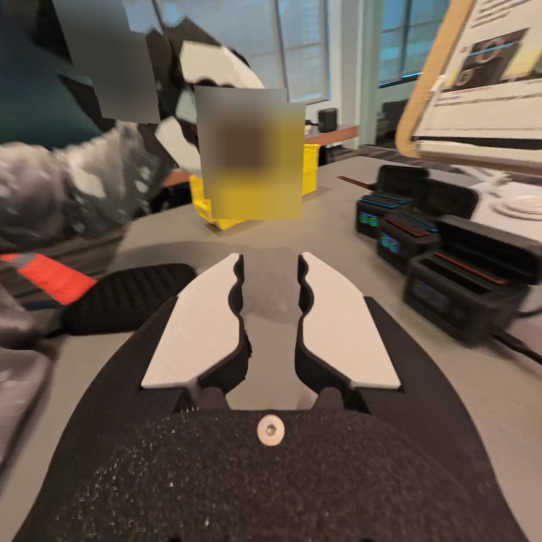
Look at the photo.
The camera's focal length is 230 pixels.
(1) Depth check: is the spot at 526,461 in front of the spot at 112,171 from the camera's point of view? Return a boolean.
Solution: True
(2) What distance is the spot at 6,268 from the camera at? Don't use digits.
Solution: Two thousand three hundred ninety-one millimetres
(3) Out of the spot at 350,96 and the spot at 112,232, which one is the farther away?
Solution: The spot at 350,96
(4) What's the range from the camera to the spot at 504,334? Don't use digits.
Solution: One hundred seventy-nine millimetres
(5) Give me the range from the camera to the spot at 42,361. Don't use digits.
Solution: Two hundred fifty-seven millimetres
